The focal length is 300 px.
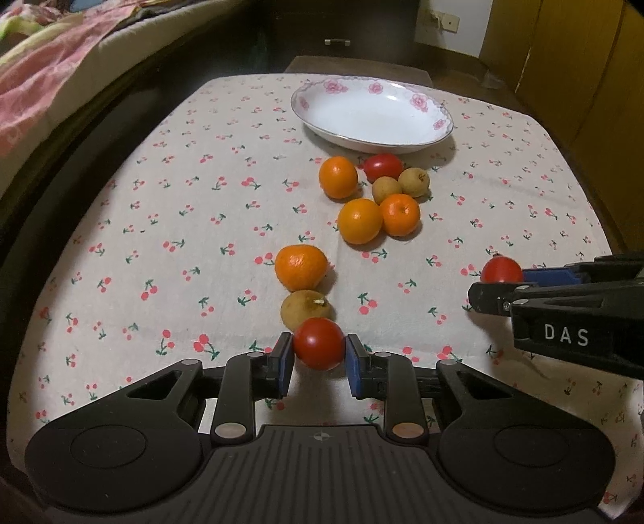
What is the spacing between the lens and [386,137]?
0.308 metres

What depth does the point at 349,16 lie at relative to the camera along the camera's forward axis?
2.537ft

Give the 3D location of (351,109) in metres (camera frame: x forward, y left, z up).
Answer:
(0.339, -0.039, 0.205)

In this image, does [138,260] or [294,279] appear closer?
[294,279]

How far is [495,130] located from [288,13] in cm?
90.3

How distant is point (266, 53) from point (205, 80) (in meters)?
0.531

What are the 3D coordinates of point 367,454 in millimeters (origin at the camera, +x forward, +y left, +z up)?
(54, -10, -38)

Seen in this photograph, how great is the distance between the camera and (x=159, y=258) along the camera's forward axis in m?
0.217

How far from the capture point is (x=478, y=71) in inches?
44.66

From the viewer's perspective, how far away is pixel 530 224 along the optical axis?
25.3 centimetres

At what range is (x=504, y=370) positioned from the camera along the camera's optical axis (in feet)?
0.574

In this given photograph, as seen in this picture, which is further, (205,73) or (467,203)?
(205,73)

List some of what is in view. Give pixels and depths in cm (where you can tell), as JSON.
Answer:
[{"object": "bench", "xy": [161, 210], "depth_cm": 24.4}, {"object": "tangerine", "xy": [300, 268], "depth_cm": 18.6}, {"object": "small round tomato", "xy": [319, 349], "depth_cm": 13.9}, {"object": "brown longan", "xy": [306, 309]}]

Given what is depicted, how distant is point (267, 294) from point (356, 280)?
64 mm

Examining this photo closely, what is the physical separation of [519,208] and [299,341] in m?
0.270

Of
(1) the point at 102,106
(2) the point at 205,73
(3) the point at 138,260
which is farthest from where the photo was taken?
(2) the point at 205,73

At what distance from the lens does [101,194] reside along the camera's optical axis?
0.253m

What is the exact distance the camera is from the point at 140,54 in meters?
0.293
